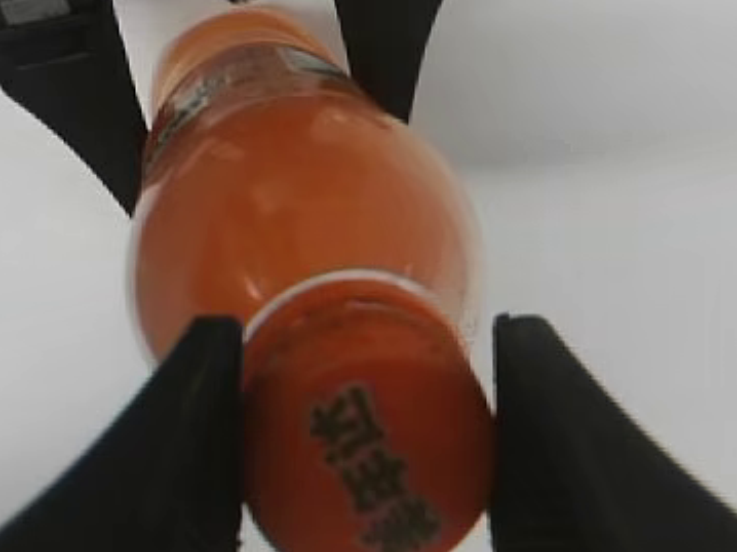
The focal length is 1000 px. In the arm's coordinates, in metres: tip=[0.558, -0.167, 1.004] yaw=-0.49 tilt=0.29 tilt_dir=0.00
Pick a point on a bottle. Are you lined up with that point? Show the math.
Bottle: pixel (294, 187)
Where the gripper would land: (370, 402)
Error right in the image ≈ -0.003 m
Error up in the image ≈ 0.019 m
Image right, in the arm's axes = (cos(yaw), sin(yaw)) = (cos(-0.49), sin(-0.49)) = (0.882, -0.471)
Image up, in the arm's axes = (-sin(yaw), cos(yaw)) = (0.471, 0.882)
Move = error right * image right + error up * image up = -0.003 * (0.882, -0.471) + 0.019 * (0.471, 0.882) = (0.006, 0.018) m
New position = tip + move = (0.558, -0.167) + (0.006, 0.018) = (0.564, -0.149) m
Distance to move = sqrt(0.006^2 + 0.018^2) = 0.019 m
Lined up (within 0.02 m)? 0.019 < 0.02, so yes
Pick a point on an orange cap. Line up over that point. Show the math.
Orange cap: pixel (366, 444)
Where the gripper would land: (370, 402)
Error right in the image ≈ -0.005 m
Error up in the image ≈ 0.003 m
Image right, in the arm's axes = (cos(yaw), sin(yaw)) = (cos(-0.49), sin(-0.49)) = (0.882, -0.471)
Image up, in the arm's axes = (-sin(yaw), cos(yaw)) = (0.471, 0.882)
Move = error right * image right + error up * image up = -0.005 * (0.882, -0.471) + 0.003 * (0.471, 0.882) = (-0.003, 0.005) m
New position = tip + move = (0.558, -0.167) + (-0.003, 0.005) = (0.555, -0.162) m
Distance to move = sqrt((-0.003)^2 + 0.005^2) = 0.006 m
Lined up to begin with (within 0.02 m)? 0.006 < 0.02, so yes
